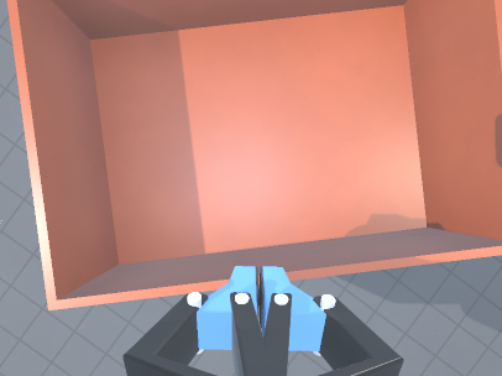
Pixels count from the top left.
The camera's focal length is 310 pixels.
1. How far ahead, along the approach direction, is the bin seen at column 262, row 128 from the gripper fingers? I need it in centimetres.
about 12.7 centimetres
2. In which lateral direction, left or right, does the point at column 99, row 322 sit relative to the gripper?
left
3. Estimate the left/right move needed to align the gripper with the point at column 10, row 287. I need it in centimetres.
17.3 centimetres left
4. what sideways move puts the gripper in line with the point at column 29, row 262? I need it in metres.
0.160 metres left
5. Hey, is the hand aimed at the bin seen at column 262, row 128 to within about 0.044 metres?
yes
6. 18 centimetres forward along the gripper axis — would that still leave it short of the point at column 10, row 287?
no
